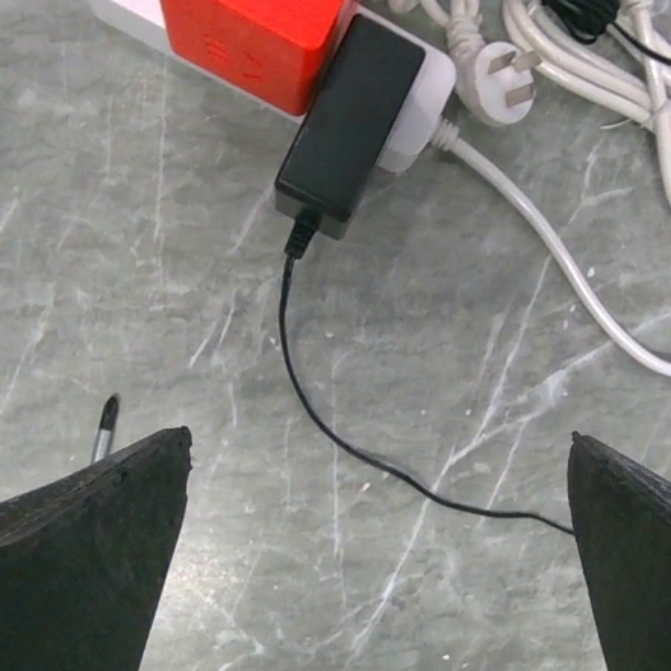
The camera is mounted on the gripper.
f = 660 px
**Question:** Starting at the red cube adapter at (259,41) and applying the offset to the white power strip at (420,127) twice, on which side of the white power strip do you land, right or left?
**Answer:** right

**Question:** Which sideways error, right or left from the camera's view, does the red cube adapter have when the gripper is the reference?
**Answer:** left

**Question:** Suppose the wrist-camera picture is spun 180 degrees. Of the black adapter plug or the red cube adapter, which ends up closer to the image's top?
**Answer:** the black adapter plug

